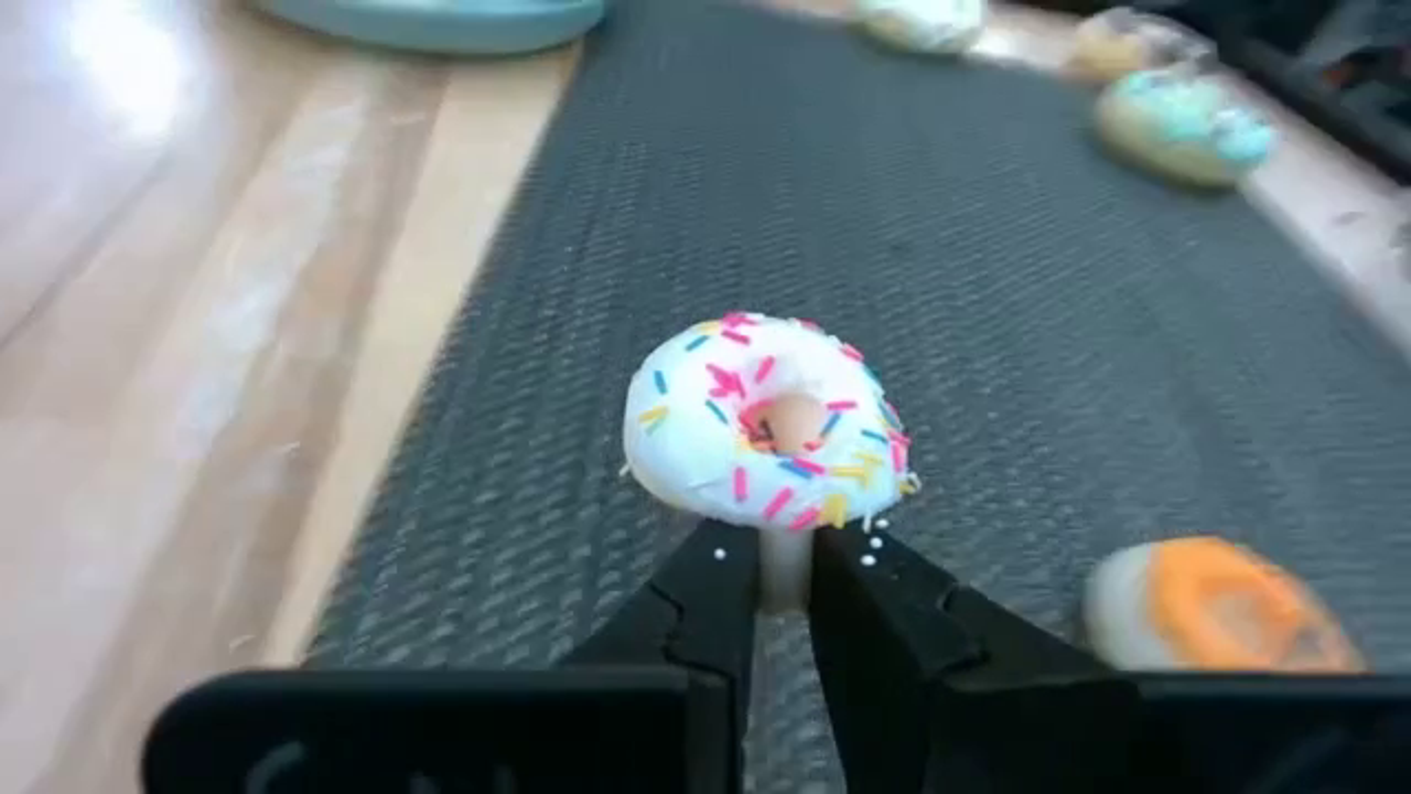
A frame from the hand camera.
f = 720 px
In reality, the white sprinkled donut at (x=752, y=362) is 42 mm wide.
Along the camera's viewing axis, the white sprinkled donut at (x=752, y=362) is 108 mm out.
